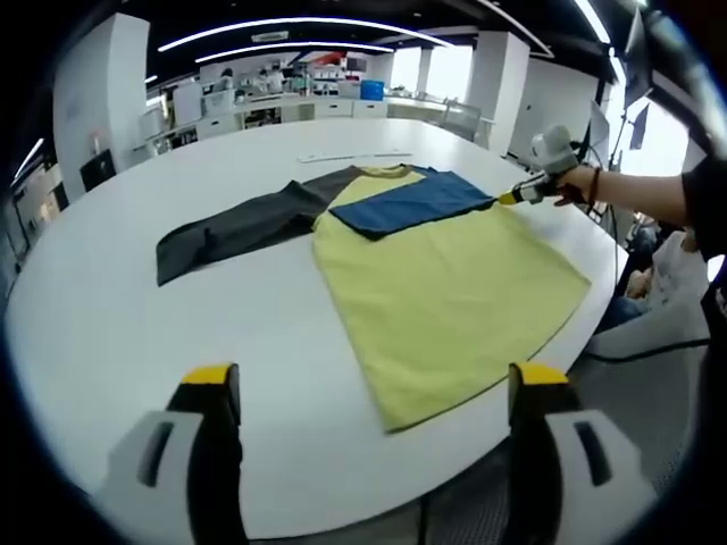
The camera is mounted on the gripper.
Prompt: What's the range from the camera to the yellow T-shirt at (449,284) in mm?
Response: 253 mm

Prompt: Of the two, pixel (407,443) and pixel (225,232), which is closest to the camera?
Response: pixel (407,443)

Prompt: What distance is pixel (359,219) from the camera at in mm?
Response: 321 mm

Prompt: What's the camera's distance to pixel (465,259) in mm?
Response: 289 mm

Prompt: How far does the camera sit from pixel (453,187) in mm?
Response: 443 mm

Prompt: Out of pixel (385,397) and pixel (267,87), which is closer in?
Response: pixel (385,397)

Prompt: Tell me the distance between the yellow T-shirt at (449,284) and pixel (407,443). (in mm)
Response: 169 mm

